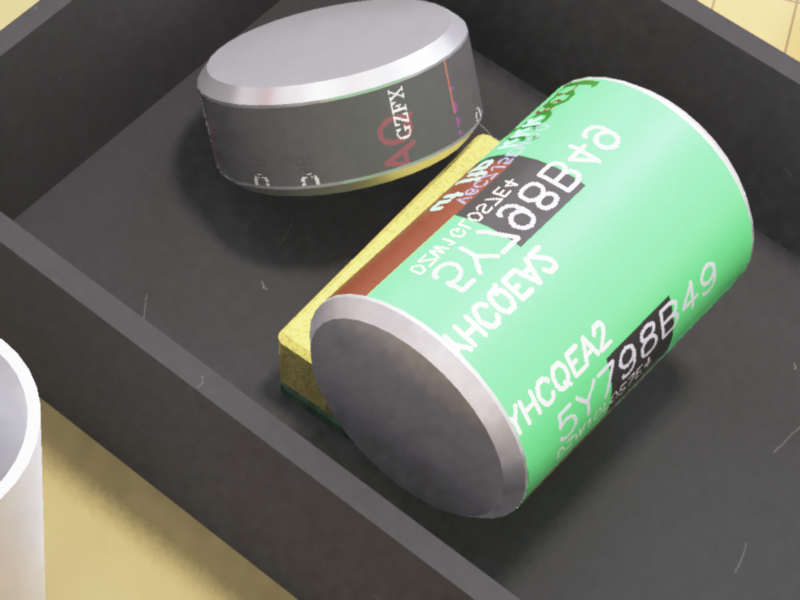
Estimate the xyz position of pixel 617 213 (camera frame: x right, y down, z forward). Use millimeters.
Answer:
(57, -23, 578)

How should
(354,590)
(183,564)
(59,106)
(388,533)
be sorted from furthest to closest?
(59,106) > (183,564) > (354,590) > (388,533)

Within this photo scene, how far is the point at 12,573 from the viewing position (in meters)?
0.566

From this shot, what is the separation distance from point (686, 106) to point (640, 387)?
0.090m

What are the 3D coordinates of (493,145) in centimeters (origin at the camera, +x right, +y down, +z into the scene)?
(2.9, -4.8, 68.3)

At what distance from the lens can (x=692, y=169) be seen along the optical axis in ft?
1.939

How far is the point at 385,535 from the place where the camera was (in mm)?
558

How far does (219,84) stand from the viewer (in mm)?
665

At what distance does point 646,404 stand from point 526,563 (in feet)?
0.218

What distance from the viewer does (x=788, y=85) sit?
2.131 ft

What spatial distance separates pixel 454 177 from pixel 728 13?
5.69 inches

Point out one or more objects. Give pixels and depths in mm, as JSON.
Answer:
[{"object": "can", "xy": [341, 97], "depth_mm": 644}]

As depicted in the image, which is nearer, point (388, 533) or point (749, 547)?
point (388, 533)

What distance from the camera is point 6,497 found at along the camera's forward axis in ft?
1.745

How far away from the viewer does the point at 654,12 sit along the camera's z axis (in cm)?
67.0

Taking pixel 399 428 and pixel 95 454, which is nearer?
pixel 399 428

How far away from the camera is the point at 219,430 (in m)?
0.587

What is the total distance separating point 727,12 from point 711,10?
4.12 inches
